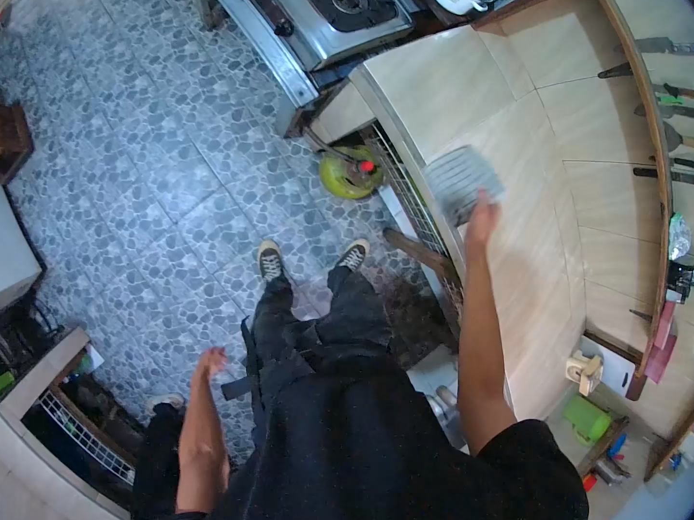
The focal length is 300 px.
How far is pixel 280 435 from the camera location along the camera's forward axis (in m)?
0.395

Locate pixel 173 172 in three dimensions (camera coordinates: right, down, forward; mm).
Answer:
(-795, -414, 1169)

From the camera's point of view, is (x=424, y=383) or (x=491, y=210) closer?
(x=491, y=210)

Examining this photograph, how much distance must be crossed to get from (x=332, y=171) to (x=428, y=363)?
1.367 meters

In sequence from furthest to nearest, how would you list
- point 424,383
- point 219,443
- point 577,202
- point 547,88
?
point 424,383
point 577,202
point 547,88
point 219,443

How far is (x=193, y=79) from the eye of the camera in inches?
43.07

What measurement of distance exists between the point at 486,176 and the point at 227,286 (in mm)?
1234

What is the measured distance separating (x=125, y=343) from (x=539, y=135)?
208.2 cm

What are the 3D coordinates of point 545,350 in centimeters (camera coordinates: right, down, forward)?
(79.7, 35.1, 94.1)

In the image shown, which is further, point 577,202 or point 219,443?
point 577,202

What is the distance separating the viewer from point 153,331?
1.298 meters

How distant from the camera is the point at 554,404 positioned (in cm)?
111.6

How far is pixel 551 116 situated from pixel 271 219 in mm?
1237

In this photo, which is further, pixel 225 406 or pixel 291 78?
pixel 291 78

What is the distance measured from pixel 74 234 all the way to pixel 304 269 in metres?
1.286

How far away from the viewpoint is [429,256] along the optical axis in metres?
1.128

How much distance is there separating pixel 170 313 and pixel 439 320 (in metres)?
1.523

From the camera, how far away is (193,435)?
0.384 metres

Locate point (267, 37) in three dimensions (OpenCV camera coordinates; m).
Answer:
(-0.209, -0.647, 0.658)

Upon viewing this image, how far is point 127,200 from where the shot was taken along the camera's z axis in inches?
43.28

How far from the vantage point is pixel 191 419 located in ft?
1.389

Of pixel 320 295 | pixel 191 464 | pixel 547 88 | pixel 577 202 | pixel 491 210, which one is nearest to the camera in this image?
pixel 191 464

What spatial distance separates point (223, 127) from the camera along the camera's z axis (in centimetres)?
118.5
